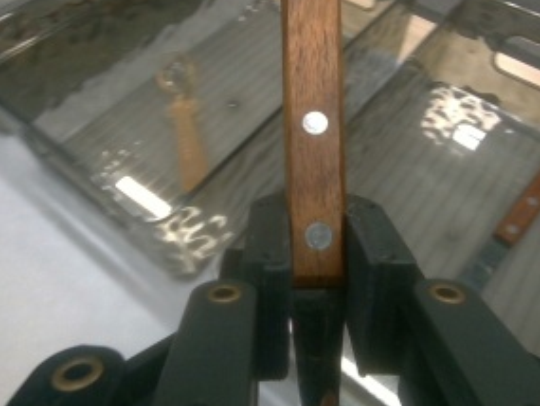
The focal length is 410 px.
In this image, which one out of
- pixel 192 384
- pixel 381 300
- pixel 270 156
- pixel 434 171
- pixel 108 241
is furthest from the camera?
pixel 434 171

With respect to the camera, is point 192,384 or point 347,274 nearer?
point 192,384

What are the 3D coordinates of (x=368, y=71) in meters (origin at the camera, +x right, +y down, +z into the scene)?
(0.071, -0.095, 0.294)

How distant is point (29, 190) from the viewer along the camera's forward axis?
0.920ft

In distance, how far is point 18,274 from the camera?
249mm

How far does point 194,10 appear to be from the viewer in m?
0.338

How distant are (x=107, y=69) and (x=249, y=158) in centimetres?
15.5

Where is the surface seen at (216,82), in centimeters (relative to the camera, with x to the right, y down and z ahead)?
(-4.3, -9.7, 33.2)

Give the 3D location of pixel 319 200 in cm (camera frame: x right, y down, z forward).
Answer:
(1.0, -0.1, 8.1)

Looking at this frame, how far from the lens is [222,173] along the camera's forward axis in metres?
0.199

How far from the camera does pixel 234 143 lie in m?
0.299

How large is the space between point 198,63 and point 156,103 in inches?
2.11

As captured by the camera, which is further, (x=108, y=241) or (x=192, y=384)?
(x=108, y=241)

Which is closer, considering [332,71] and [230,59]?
[332,71]

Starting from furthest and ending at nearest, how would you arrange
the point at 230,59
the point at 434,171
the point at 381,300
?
the point at 230,59 > the point at 434,171 > the point at 381,300

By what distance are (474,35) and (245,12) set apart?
0.201 metres

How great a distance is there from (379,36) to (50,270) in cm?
25.8

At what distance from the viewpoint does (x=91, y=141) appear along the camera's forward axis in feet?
0.987

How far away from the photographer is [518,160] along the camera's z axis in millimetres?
292

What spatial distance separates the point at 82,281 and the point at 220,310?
21.4 centimetres

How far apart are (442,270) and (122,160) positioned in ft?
0.738

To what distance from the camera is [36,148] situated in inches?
9.79

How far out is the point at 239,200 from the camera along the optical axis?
23.4 centimetres
